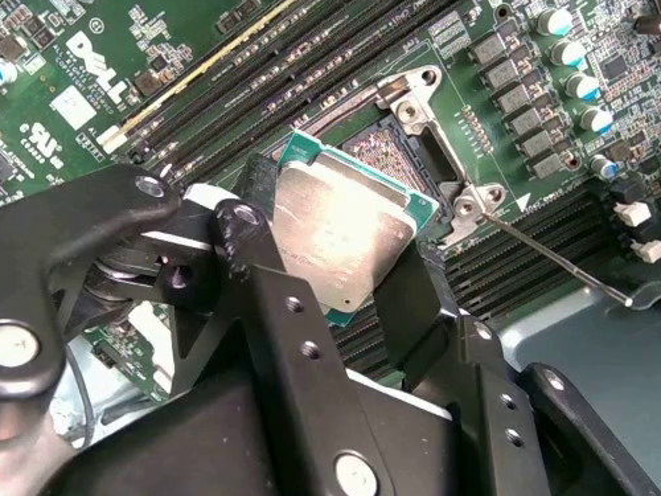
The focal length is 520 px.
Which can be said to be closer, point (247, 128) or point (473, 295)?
point (247, 128)

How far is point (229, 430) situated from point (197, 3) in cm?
15.8

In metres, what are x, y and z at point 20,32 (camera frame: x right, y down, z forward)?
(-0.110, -0.076, 0.178)

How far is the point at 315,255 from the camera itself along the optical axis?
0.149m

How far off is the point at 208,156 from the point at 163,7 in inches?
2.12

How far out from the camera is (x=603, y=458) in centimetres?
9.7

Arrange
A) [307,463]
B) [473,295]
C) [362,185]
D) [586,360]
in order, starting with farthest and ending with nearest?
[473,295], [586,360], [362,185], [307,463]

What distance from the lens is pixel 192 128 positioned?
194 millimetres

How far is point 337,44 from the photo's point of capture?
186mm

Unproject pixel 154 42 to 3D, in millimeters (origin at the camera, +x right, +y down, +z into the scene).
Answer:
(-63, -73, 183)

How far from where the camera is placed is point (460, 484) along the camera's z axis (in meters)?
0.080

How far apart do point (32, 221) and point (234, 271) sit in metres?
0.035

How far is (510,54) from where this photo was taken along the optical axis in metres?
0.189

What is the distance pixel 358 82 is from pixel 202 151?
0.064 m

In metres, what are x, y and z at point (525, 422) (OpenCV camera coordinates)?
(0.035, 0.031, 0.095)

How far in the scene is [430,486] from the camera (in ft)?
0.251

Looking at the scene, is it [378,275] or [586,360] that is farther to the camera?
[586,360]

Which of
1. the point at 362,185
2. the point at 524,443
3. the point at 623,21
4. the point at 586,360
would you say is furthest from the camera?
the point at 586,360

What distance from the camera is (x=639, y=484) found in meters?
0.093

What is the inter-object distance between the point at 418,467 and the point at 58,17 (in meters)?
0.185

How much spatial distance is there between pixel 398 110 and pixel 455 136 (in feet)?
0.088

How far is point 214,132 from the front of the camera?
7.67 inches

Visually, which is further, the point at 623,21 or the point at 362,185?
the point at 623,21
